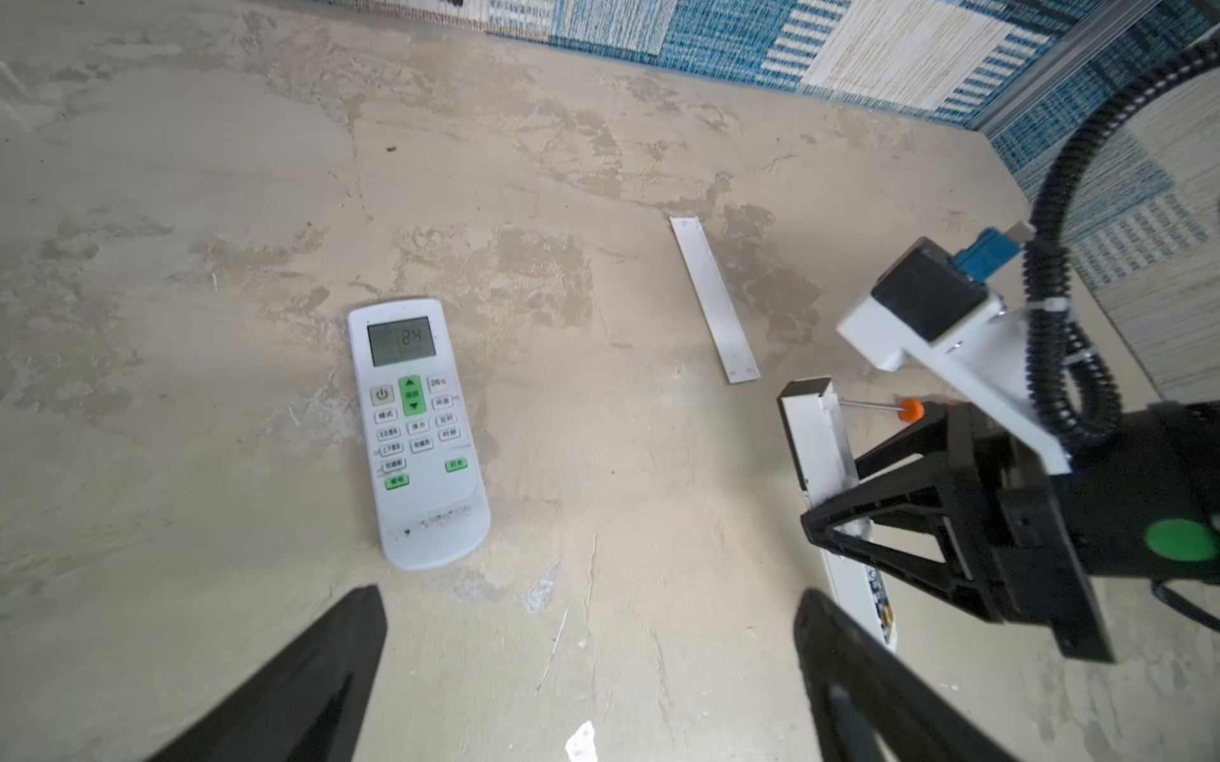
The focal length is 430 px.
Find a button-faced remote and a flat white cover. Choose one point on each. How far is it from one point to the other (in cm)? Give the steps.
Button-faced remote: at (416, 428), depth ≈ 23.8 cm
Flat white cover: at (713, 300), depth ≈ 35.9 cm
Offset across the image ≈ 21.8 cm
Depth offset = 35.9 - 23.8 = 12.1 cm
Distance = √(offset across the image² + depth offset²) = √(21.8² + 12.1²) = 24.9 cm
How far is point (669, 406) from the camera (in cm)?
30.8
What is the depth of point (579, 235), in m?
0.35
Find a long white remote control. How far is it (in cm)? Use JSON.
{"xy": [818, 448], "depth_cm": 22.5}
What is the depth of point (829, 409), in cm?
22.2
